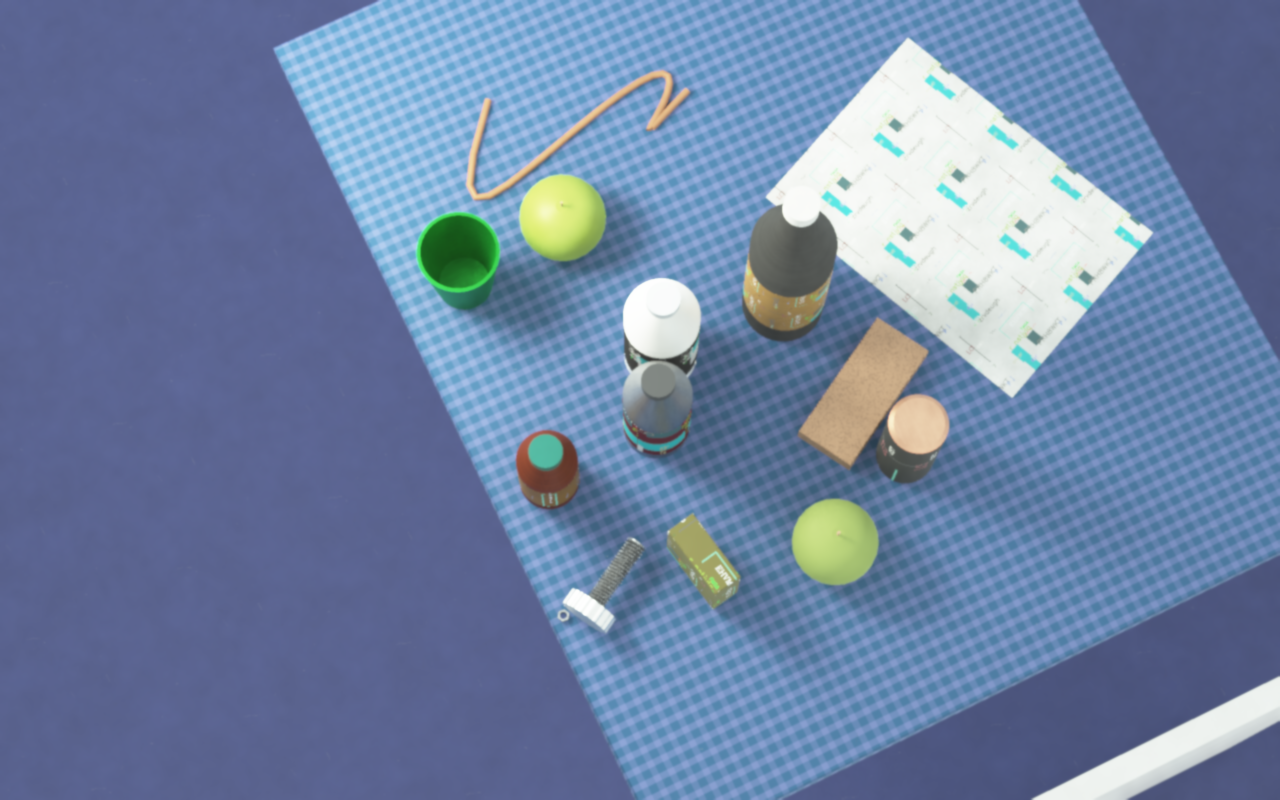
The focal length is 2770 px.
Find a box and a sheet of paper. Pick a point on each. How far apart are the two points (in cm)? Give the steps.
Box: at (702, 561), depth ≈ 243.6 cm
Sheet of paper: at (964, 216), depth ≈ 259.7 cm
Offset in the image plane ≈ 40.1 cm
Depth offset = 259.7 − 243.6 = 16.1 cm
Distance = √(offset in the image plane² + depth offset²) = √(40.1² + 16.1²) = 43.2 cm
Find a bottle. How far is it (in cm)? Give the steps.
Pixel: (789, 267)
Edge pixels: (748, 255), (831, 271)
Size in pixels = √((831 − 748)² + (271 − 255)²) = 85 px
Physical size ≈ 7.3 cm
Distance from the camera = focal length × physical size ÷ size in pixels = 2770 × 7.3 ÷ 85 = 237.9 cm
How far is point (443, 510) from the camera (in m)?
3.471
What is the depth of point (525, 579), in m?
3.451
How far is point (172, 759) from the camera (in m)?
3.397
